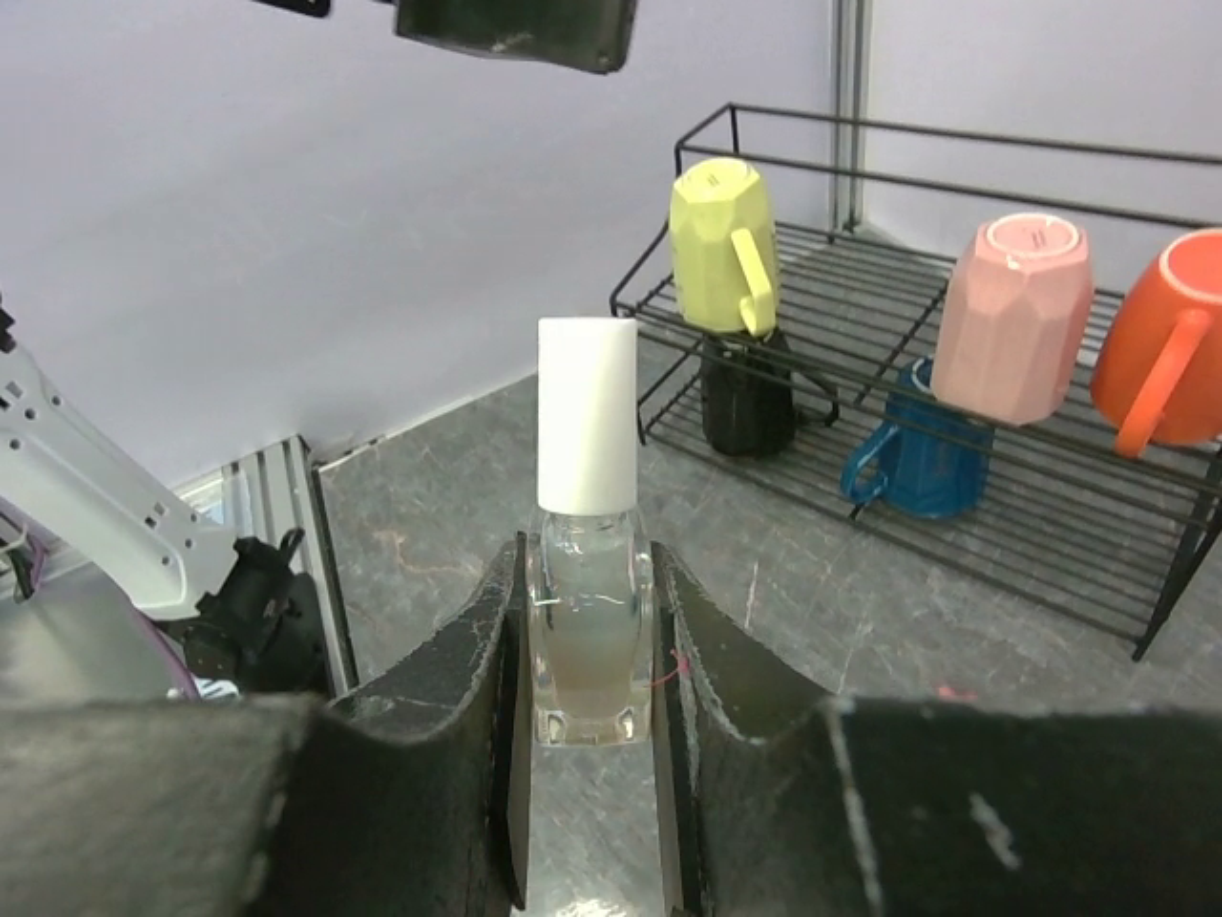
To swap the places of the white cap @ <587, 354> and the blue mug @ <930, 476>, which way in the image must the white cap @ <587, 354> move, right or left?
right
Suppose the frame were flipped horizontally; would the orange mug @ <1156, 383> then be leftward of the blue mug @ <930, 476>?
yes
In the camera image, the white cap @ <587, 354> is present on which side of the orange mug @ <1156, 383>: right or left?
left
